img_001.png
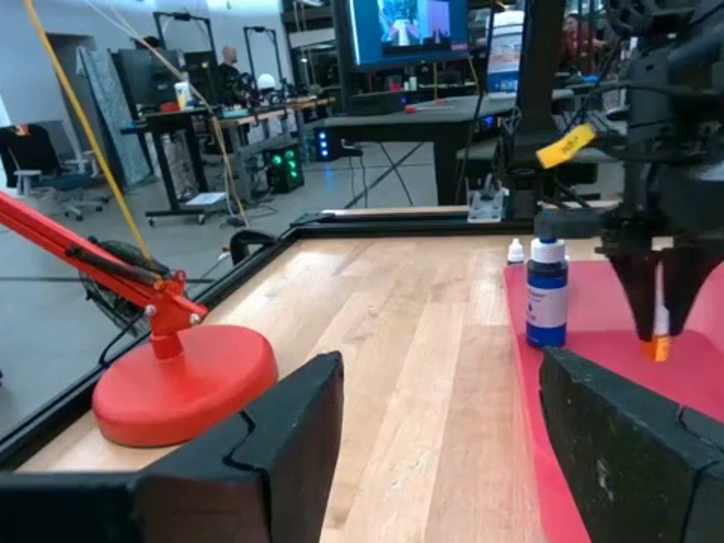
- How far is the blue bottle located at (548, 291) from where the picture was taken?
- Estimated at 404 mm.
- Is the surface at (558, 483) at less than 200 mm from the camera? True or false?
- False
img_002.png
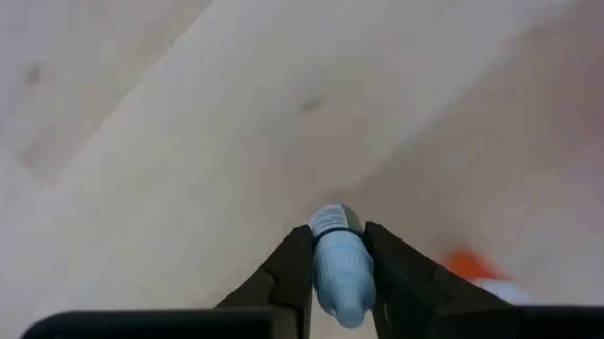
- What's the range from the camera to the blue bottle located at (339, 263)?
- The blue bottle located at (339, 263) sits about 82 mm away.
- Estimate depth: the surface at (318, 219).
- 110 mm from the camera.
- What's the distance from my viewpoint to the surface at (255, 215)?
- 146 mm from the camera.
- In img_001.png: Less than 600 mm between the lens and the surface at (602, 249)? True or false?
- True
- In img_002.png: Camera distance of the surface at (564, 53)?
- Around 124 mm.
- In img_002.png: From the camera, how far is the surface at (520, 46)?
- Somewhere near 124 mm.
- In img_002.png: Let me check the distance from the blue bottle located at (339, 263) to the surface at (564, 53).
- Just about 118 mm.
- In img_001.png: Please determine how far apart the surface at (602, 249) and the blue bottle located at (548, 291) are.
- The distance is about 71 mm.
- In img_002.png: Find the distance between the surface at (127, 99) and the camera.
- It's roughly 138 mm from the lens.
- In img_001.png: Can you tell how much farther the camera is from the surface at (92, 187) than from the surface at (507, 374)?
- It's 3472 mm farther away.
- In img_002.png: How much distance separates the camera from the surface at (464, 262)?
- Estimated at 145 mm.
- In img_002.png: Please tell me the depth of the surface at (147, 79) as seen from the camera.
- About 135 mm from the camera.
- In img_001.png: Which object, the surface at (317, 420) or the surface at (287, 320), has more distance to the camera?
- Probably the surface at (287, 320).
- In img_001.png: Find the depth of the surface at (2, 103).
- 3848 mm, roughly.
